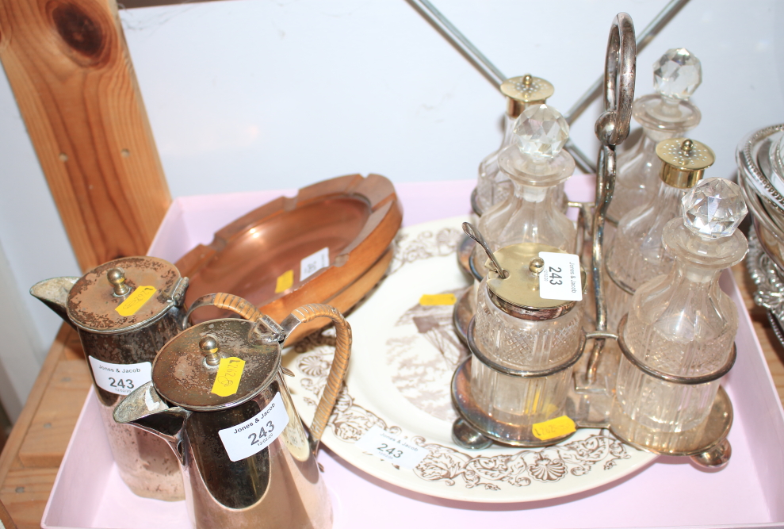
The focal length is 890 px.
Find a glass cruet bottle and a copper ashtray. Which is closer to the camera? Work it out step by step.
Glass cruet bottle: pixel (682, 326), depth: about 52.8 cm
Copper ashtray: pixel (297, 239), depth: about 74.7 cm
Depths: 52.8 < 74.7
Closer to the camera: glass cruet bottle
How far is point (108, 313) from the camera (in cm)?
53.2
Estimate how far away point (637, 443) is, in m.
0.57
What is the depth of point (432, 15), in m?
0.70
